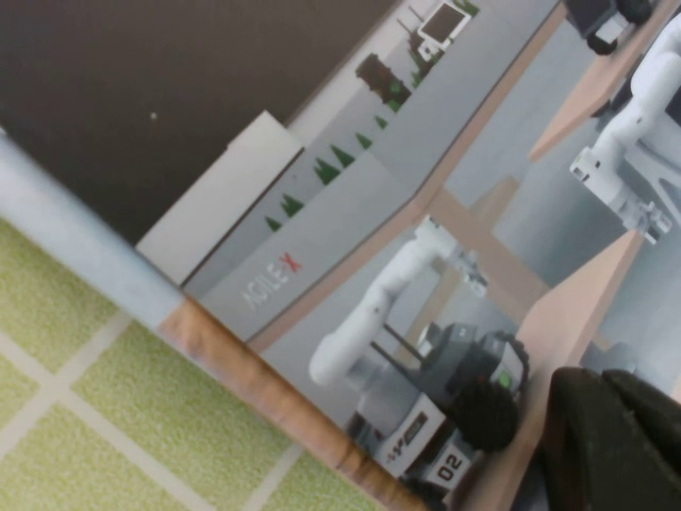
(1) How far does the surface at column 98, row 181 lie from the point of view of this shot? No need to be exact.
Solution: The depth is 12 centimetres.
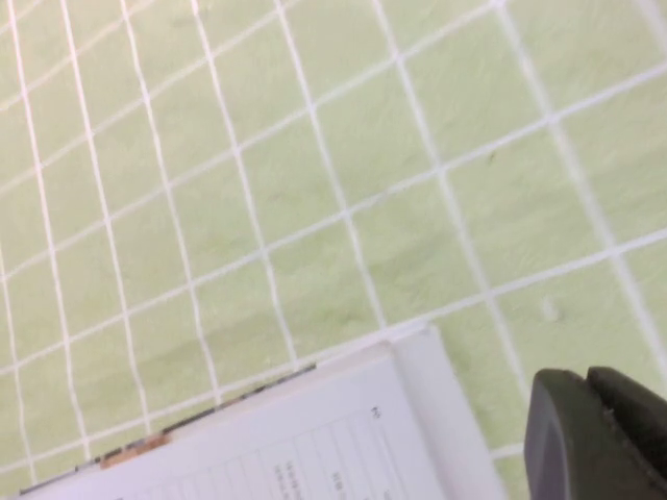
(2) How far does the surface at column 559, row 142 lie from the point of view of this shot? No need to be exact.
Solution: The depth is 23 centimetres.
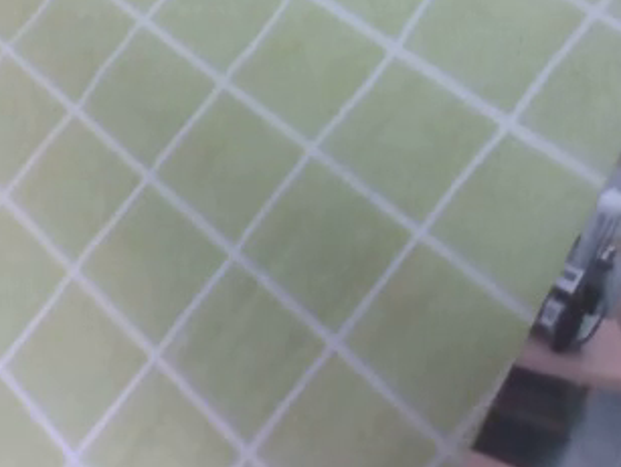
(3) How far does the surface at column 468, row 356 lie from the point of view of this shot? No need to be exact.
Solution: The depth is 33 centimetres.
